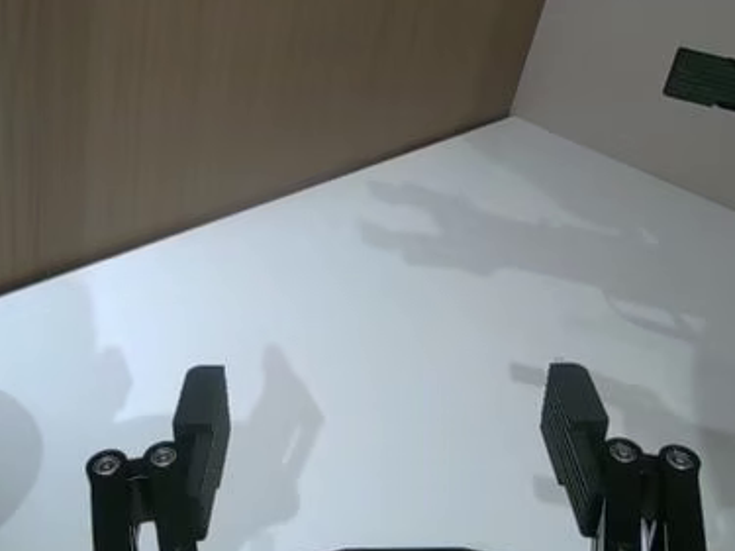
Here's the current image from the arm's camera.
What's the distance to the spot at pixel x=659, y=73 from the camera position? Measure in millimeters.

705 mm.

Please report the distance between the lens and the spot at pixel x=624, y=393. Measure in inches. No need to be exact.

17 in.

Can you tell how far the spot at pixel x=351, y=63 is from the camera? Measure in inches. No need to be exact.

21 in.

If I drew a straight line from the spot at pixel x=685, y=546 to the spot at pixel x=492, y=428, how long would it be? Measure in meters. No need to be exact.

0.24 m.

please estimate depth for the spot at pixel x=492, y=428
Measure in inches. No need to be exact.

15 in.

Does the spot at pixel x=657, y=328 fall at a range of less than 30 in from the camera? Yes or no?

Yes.

